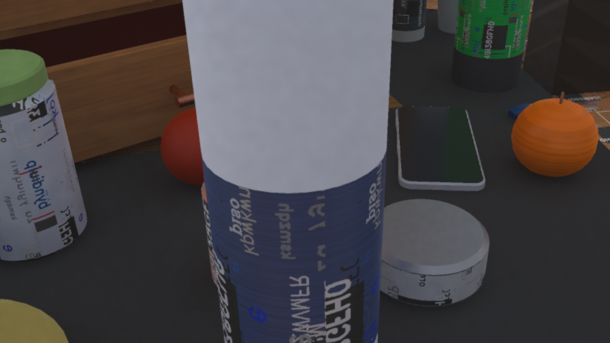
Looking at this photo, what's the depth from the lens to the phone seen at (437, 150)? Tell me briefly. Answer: Looks like 0.60 metres.
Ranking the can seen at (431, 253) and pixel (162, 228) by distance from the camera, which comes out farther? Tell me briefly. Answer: That's pixel (162, 228).
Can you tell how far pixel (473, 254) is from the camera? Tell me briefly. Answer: That's 0.42 metres.
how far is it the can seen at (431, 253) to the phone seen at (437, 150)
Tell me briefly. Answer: Looks like 0.19 metres.
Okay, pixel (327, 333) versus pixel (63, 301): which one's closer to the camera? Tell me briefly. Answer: Going with pixel (327, 333).
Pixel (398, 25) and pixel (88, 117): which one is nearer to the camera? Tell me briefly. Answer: Pixel (88, 117) is nearer.
